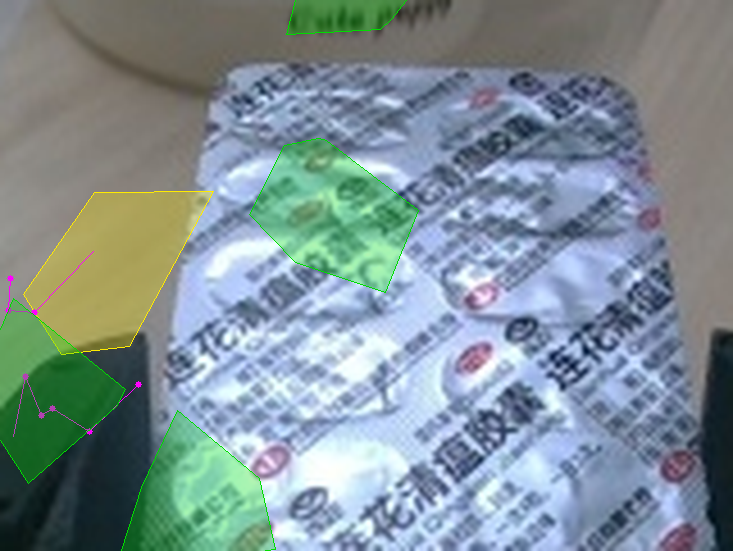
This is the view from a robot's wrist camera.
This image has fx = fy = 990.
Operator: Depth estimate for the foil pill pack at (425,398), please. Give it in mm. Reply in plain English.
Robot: The scene depth at the foil pill pack at (425,398) is 99 mm.
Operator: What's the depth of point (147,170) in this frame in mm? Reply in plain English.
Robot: Seen from the camera, point (147,170) lies at a depth of 235 mm.
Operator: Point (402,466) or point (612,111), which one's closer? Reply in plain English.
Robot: Out of point (612,111) and point (402,466), closest to the camera is point (402,466).
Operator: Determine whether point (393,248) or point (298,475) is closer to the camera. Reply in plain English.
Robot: Between point (393,248) and point (298,475), the one that comes first in depth is point (298,475).
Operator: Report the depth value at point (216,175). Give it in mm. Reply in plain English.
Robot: The depth of point (216,175) is 126 mm.
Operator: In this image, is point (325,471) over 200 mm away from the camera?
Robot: No.
